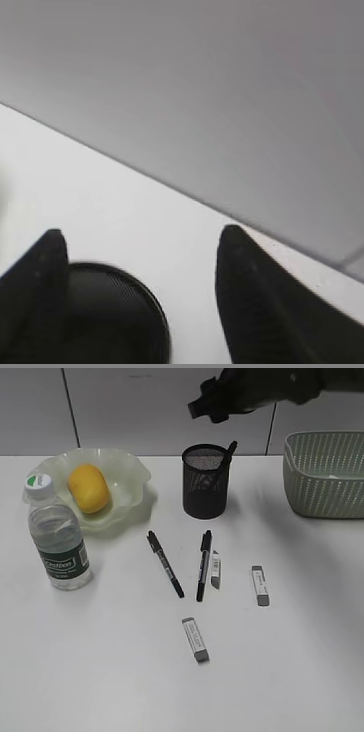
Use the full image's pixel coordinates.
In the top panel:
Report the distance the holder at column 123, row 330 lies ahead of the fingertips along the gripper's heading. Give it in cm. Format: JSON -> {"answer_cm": 10.5}
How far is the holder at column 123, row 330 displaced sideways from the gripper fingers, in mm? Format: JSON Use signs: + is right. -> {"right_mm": -13}
